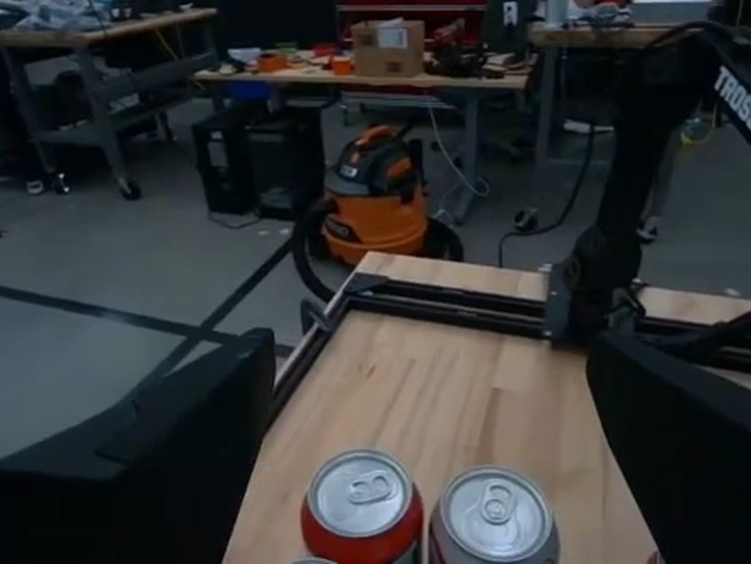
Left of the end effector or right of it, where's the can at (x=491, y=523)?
Right

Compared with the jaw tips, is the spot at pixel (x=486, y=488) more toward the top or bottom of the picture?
Bottom

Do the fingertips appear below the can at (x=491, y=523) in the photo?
No

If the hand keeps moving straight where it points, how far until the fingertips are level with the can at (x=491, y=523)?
About 10.7cm

